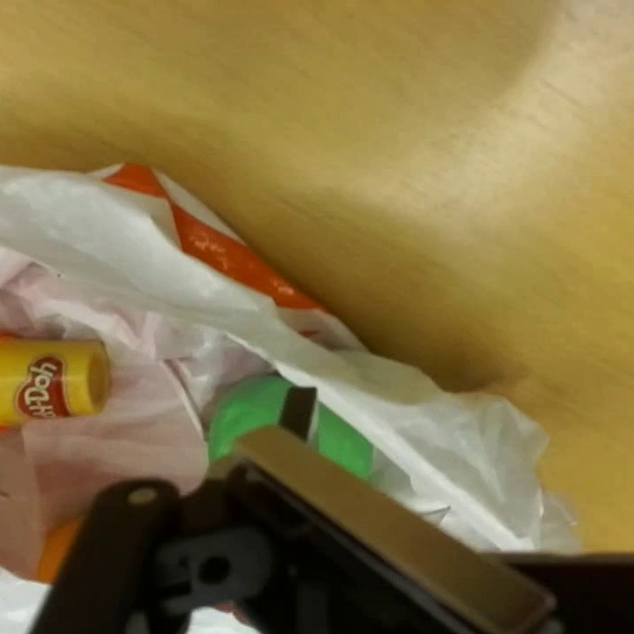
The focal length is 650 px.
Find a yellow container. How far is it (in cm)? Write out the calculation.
Pixel: (41, 388)
Endpoints: (33, 339), (33, 419)
Apparent size = 419 − 339 = 80 px
True size ≈ 4.0 cm
Distance = focal length × true size ÷ apparent size = 650 × 4.0 ÷ 80 = 32.5 cm
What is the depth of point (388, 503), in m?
0.097
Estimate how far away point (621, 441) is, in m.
0.364
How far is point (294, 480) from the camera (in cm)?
10.6
